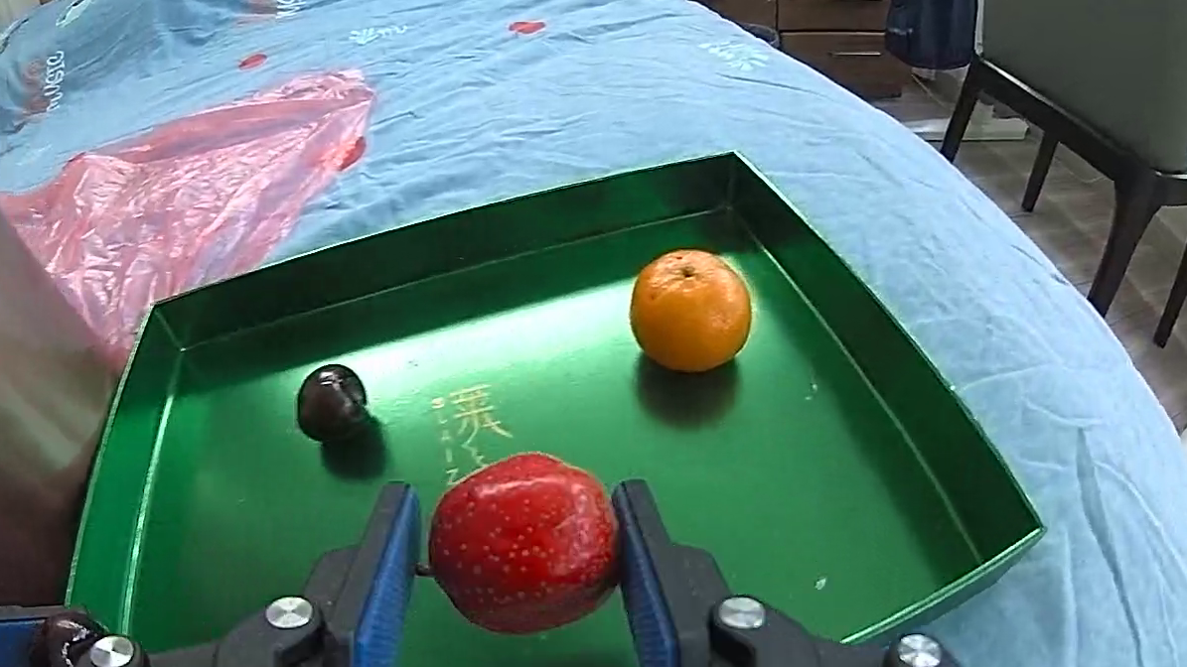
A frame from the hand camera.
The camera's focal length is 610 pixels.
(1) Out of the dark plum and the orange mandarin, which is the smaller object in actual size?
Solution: the dark plum
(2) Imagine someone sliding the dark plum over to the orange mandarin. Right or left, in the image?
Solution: right
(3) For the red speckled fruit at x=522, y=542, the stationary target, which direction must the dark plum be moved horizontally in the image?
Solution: right
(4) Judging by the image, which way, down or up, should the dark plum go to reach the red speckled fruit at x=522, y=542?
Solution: down
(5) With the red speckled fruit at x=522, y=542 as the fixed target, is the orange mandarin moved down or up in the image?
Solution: down
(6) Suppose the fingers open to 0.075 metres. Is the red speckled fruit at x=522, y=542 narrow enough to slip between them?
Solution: yes
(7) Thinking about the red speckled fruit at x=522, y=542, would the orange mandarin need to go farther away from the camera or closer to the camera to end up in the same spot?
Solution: closer
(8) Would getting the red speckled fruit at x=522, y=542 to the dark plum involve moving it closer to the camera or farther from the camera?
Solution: farther
